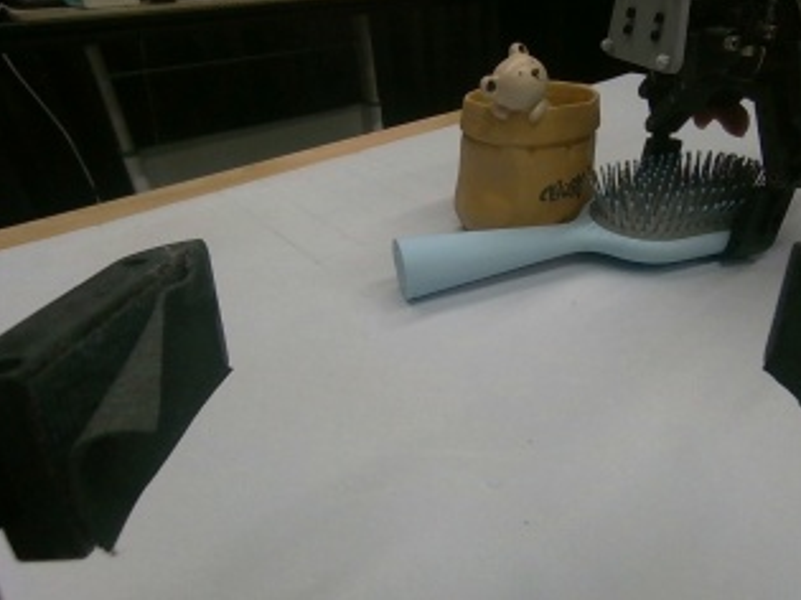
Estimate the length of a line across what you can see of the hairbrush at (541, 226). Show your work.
True span ≈ 18.2 cm
Edges: (395, 247), (748, 197)
Apparent span = √((748 - 395)² + (247 - 197)²) = 357 px
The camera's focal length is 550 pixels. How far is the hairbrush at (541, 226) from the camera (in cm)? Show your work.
Distance = focal length × true span / apparent span = 550 × 18.2 / 357 = 28.0 cm
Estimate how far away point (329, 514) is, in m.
0.17
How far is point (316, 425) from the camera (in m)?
0.20
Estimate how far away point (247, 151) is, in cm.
168.7
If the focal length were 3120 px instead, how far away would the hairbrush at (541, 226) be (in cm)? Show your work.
Distance = focal length × true span / apparent span = 3120 × 18.2 / 357 = 159.1 cm
